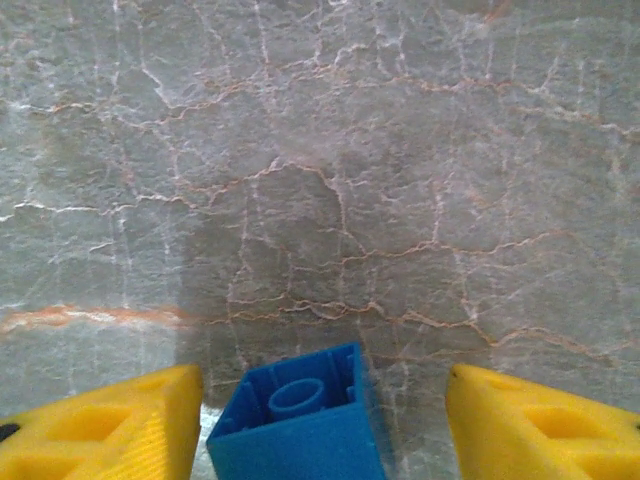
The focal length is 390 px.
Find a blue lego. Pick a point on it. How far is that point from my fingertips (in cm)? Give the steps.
Where the fingertips would meet: at (325, 383), depth ~ 9.3 cm
Blue lego: at (295, 425), depth ~ 7.2 cm
Forward = object depth - fingertip depth = 7.2 - 9.3 = -2.1 cm
Right of the fingertips ~ -0.6 cm
Down from the fingertips ~ 0.0 cm
Straight-line distance = sqrt(forward**2 + right**2 + down**2) = sqrt((-2.1)**2 + (-0.6)**2 + 0.0**2) = 2.2 cm
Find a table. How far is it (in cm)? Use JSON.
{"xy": [320, 151], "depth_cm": 9.8}
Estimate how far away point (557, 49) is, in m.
0.09
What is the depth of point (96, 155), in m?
0.10
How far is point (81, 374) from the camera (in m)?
0.11
